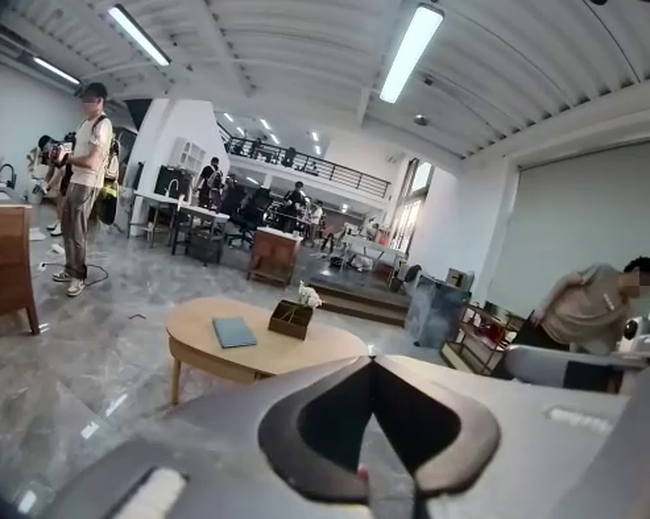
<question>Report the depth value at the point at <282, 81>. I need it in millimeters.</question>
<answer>2230</answer>
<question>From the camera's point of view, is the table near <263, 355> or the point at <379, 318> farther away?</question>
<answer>point at <379, 318></answer>
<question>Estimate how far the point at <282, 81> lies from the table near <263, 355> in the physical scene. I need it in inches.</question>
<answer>127.1</answer>
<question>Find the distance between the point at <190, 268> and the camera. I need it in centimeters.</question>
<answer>255.9</answer>
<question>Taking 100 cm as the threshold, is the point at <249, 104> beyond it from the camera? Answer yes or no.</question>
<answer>Yes</answer>
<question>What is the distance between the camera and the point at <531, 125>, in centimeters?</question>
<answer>113.9</answer>
